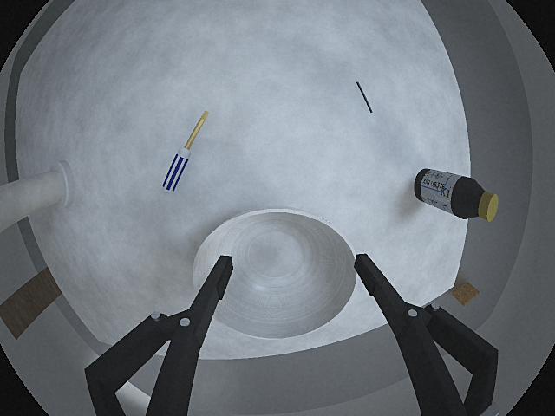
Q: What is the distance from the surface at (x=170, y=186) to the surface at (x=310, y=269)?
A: About 8 in.
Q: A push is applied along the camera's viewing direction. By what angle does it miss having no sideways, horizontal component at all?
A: About 16 degrees.
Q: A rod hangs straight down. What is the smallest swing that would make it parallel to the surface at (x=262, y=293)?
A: About 46 degrees.
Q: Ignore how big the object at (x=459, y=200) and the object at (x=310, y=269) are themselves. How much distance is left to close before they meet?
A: About 5 in.
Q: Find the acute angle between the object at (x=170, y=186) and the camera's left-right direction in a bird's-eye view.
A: About 57 degrees.
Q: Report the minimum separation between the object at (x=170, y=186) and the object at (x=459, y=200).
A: About 11 in.
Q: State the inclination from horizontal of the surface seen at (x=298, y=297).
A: About 52 degrees.
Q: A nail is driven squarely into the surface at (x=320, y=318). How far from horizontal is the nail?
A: About 9 degrees.
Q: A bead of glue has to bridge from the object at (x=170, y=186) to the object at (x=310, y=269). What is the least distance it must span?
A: About 3 in.
